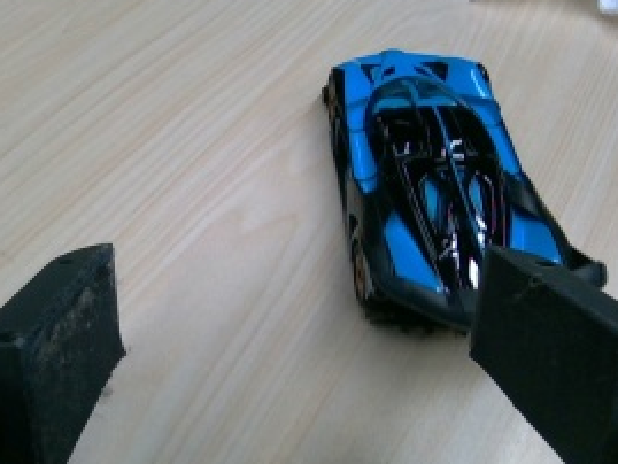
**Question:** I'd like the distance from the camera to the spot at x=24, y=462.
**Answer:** roughly 2.5 inches

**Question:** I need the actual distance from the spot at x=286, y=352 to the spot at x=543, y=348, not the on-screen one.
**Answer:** roughly 3.9 inches

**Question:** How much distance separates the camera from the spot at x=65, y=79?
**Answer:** roughly 10.0 inches

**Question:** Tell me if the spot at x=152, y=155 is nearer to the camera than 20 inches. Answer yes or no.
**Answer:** yes

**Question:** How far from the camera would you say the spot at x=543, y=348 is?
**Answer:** roughly 3.3 inches

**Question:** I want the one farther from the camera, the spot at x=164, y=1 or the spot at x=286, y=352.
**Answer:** the spot at x=164, y=1

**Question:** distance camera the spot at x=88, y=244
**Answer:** roughly 7.6 inches

